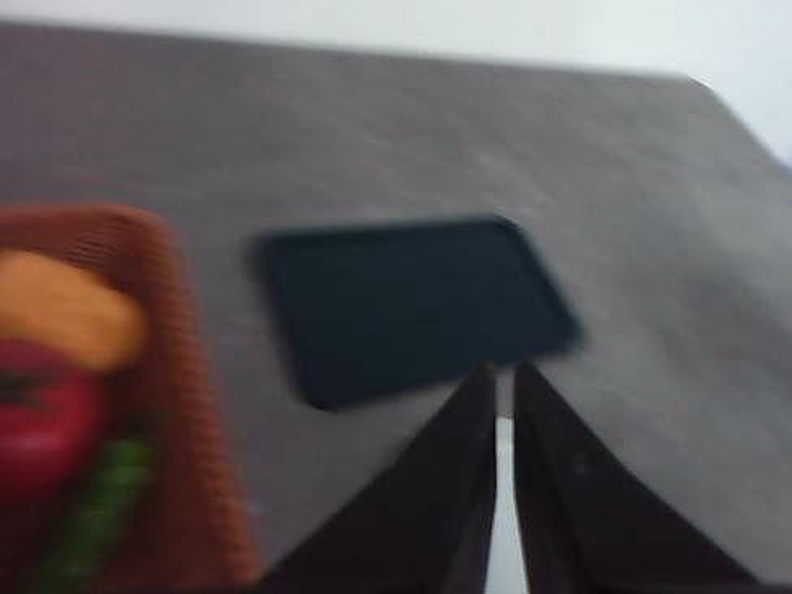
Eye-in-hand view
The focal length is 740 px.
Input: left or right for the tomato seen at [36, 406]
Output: Left.
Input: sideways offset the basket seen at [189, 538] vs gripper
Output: Left by 6.4 inches.
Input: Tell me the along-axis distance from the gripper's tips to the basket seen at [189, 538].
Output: Around 7.5 inches.
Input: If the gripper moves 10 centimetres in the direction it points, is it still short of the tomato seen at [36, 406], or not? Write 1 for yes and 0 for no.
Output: 1
